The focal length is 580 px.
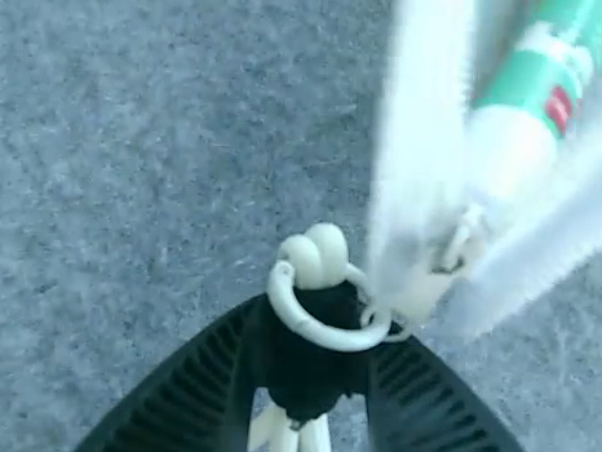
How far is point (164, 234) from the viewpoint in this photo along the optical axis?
0.656 ft

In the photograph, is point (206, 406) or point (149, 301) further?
point (149, 301)

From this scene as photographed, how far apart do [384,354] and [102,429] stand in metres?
0.048

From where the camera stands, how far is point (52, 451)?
0.171m

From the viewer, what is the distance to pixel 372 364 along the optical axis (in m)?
0.105

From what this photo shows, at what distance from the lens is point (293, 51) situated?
23.7 cm

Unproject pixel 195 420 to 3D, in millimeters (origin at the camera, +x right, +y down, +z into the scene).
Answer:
(-16, 30, 92)

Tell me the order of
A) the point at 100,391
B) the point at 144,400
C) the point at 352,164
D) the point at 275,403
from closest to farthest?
the point at 144,400 → the point at 275,403 → the point at 100,391 → the point at 352,164

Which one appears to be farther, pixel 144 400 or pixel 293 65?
pixel 293 65

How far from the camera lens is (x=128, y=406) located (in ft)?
0.306

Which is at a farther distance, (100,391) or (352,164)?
(352,164)

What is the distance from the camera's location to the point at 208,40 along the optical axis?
0.233 meters

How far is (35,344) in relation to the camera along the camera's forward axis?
18.2 cm

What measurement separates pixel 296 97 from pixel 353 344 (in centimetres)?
14.1

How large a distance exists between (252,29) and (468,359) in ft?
0.503

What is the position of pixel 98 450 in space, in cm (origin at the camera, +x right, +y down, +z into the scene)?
(-2.8, 3.1, 8.4)

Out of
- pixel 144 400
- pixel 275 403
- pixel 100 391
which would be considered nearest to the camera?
pixel 144 400

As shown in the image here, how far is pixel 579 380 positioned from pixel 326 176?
0.377 ft

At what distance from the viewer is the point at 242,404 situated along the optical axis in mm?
104

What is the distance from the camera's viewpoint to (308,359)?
116 millimetres

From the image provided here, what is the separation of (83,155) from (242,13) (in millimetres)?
88

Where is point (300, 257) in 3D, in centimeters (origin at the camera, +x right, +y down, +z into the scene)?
(0.0, 0.6, 11.7)

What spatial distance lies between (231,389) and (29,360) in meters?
0.105
